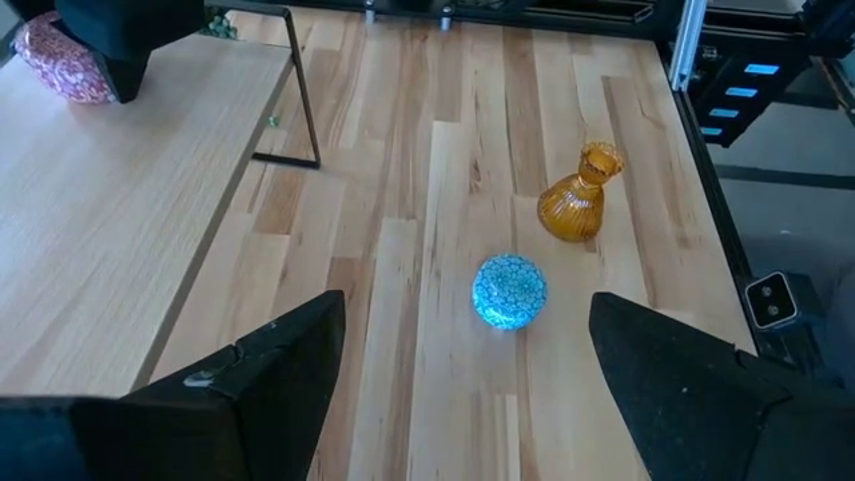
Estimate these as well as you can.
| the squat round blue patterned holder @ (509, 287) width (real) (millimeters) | 63 |
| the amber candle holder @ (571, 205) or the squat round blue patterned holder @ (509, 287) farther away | amber candle holder |
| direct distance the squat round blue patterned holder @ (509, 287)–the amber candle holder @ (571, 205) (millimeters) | 125 |
